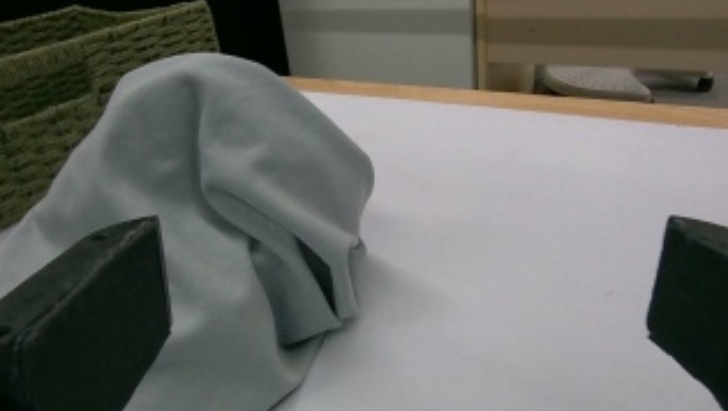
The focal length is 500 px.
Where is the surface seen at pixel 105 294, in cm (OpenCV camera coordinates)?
(-3.8, 1.3, 7.3)

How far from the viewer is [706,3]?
3.869 ft

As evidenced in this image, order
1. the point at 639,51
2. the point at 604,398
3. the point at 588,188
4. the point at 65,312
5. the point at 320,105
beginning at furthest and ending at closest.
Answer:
the point at 639,51
the point at 320,105
the point at 588,188
the point at 604,398
the point at 65,312

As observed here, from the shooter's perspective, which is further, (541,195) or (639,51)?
(639,51)

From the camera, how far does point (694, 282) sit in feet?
0.27

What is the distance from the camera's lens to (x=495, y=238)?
0.30m

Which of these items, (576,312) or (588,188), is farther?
(588,188)

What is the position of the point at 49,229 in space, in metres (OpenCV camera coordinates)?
(-0.138, 0.011, 0.218)

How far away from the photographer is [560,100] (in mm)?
522

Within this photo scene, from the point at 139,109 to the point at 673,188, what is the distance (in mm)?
318

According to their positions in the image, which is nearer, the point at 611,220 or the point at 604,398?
the point at 604,398

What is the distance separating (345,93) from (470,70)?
1.10 meters

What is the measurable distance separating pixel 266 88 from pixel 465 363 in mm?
155

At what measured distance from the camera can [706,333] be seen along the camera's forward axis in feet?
0.27

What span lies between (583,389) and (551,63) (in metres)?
1.44

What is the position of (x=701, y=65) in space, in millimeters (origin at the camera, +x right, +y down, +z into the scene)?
(845, -351, 1250)

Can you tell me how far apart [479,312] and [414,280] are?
4.2cm

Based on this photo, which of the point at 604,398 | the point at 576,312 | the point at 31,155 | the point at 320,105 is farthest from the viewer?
the point at 320,105

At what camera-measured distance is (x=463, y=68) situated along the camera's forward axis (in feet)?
5.25

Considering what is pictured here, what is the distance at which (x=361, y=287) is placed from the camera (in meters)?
0.28

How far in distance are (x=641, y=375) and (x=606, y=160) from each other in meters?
0.19

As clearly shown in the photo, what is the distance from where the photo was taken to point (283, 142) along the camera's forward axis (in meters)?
0.23

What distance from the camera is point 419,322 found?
0.25 metres
